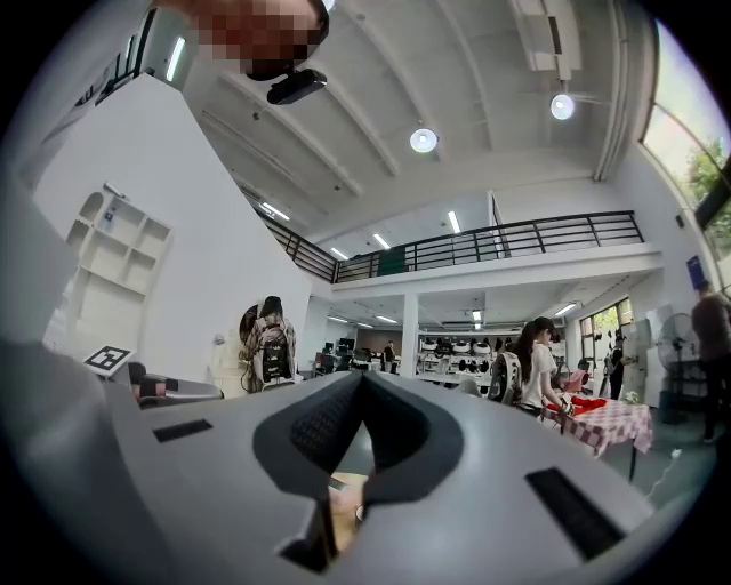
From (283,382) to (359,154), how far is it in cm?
562.1

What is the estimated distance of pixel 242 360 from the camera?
1.572 m

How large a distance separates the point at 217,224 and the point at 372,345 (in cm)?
784.0

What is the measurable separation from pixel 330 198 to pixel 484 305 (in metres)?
6.002

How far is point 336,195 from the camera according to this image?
18.623 feet

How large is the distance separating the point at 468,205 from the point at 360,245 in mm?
4626

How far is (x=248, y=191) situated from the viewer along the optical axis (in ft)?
17.016

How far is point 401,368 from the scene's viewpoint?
305.5 centimetres

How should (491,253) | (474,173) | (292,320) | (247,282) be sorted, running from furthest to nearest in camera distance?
1. (474,173)
2. (491,253)
3. (292,320)
4. (247,282)

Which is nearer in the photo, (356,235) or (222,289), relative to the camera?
(222,289)

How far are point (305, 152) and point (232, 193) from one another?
3771mm

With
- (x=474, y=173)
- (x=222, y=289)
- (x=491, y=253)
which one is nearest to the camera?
(x=222, y=289)

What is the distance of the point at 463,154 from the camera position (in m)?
3.563

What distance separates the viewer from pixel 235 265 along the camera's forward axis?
1698 millimetres

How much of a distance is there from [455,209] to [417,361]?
4635mm

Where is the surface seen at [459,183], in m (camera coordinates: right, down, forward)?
(2.362, -2.693, 3.673)

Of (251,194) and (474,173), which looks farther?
(251,194)

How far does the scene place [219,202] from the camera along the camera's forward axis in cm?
152.5

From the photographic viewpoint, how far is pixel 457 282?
2.984 m

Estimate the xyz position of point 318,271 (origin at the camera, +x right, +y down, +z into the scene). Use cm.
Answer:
(-137.5, -50.2, 474.0)

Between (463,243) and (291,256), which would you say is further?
(291,256)

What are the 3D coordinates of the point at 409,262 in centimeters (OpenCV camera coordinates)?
(103.8, -65.6, 409.9)

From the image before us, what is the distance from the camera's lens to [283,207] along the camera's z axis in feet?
20.464
